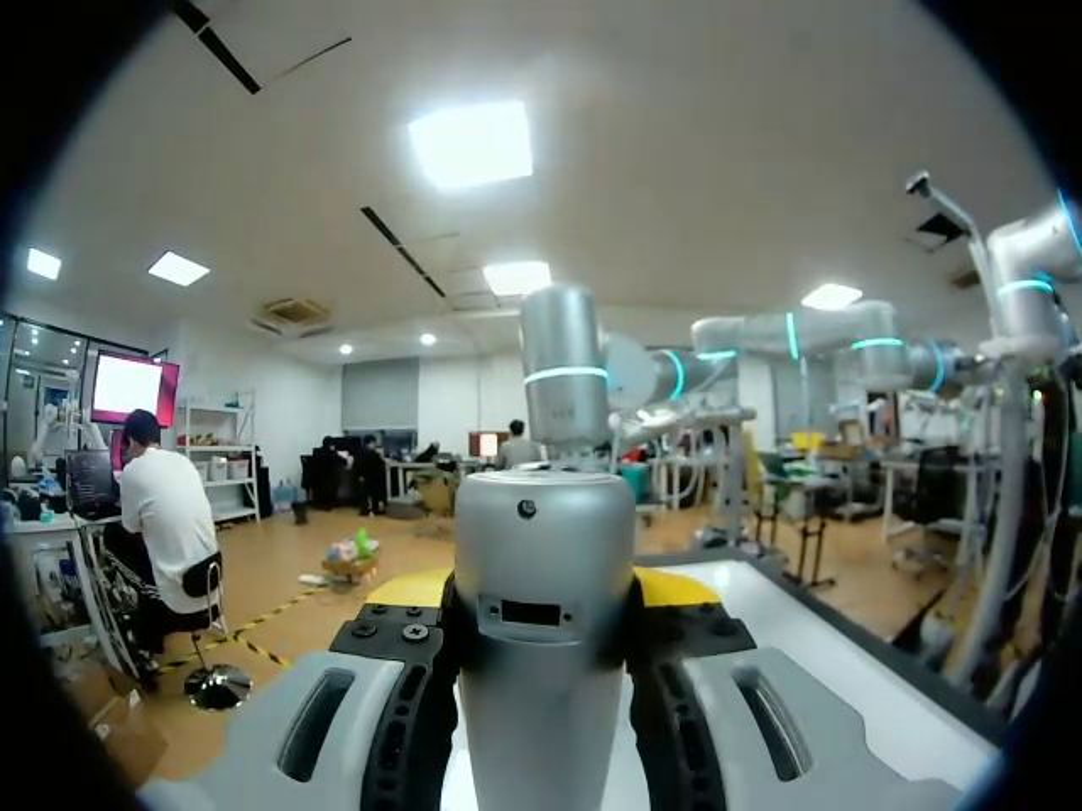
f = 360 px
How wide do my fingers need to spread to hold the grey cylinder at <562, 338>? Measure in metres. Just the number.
0.092

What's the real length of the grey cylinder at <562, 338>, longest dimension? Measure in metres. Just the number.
0.190

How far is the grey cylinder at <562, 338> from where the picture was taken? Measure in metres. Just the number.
0.395

